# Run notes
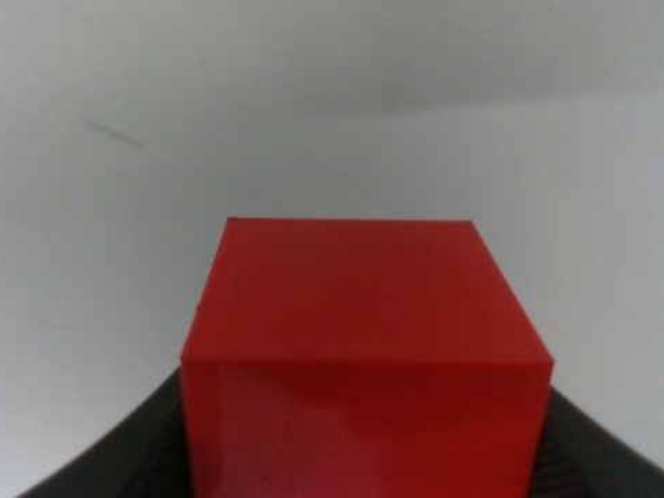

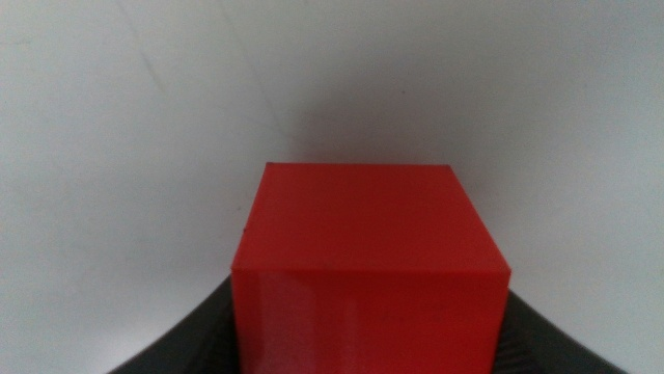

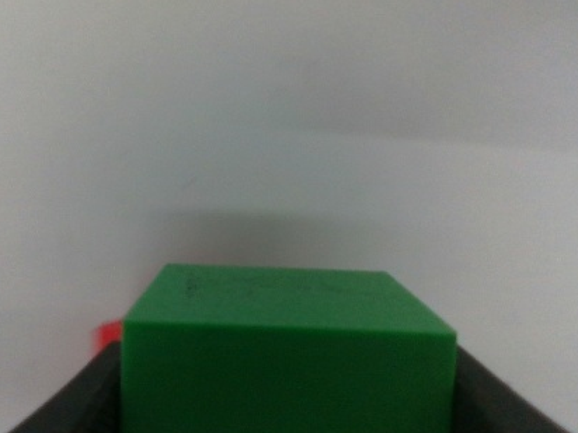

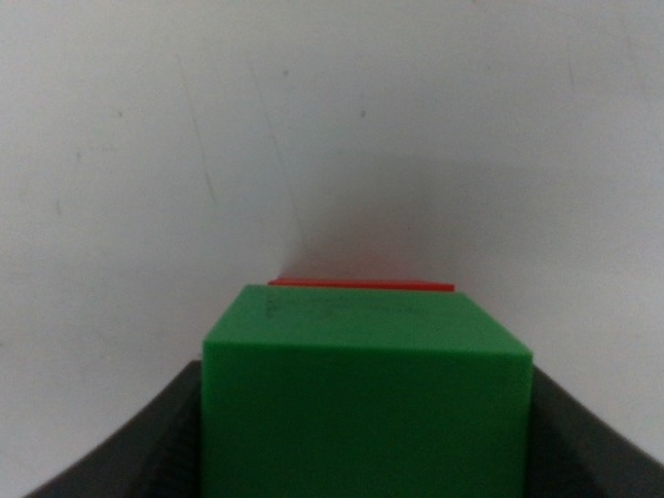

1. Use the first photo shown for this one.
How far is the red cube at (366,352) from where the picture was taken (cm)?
8.3
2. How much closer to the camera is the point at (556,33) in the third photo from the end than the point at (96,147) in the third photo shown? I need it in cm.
13.6
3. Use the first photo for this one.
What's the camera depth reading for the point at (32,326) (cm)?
19.8
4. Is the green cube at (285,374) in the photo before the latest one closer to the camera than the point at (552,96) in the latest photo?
Yes
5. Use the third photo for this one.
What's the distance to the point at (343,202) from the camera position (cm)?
26.4
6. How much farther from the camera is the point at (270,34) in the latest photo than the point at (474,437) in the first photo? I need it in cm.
11.7
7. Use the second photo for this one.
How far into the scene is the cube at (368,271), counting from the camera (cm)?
8.2
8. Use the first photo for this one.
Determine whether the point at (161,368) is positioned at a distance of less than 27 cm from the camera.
Yes
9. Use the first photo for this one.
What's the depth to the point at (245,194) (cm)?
19.2
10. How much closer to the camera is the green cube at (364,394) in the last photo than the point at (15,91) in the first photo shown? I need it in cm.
7.4
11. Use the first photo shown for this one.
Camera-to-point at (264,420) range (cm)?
8.5
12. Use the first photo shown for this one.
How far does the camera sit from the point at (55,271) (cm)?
19.3
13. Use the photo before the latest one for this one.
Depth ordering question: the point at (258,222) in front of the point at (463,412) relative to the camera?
No
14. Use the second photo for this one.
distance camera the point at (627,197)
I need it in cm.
13.4
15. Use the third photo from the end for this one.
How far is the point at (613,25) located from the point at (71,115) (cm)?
14.3
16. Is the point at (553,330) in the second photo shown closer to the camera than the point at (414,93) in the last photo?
Yes
